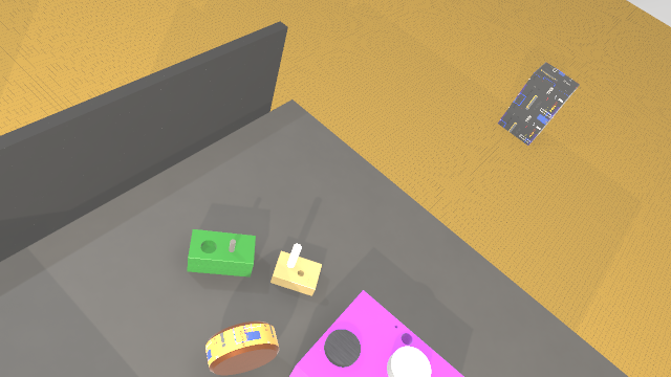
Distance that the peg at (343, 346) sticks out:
8 mm
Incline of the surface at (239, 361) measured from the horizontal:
90°
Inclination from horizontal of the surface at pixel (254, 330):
14°
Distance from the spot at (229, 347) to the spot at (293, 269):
171 mm
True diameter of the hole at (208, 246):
21 mm
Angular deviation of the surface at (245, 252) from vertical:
90°
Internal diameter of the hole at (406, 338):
16 mm
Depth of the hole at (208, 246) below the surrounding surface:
8 mm
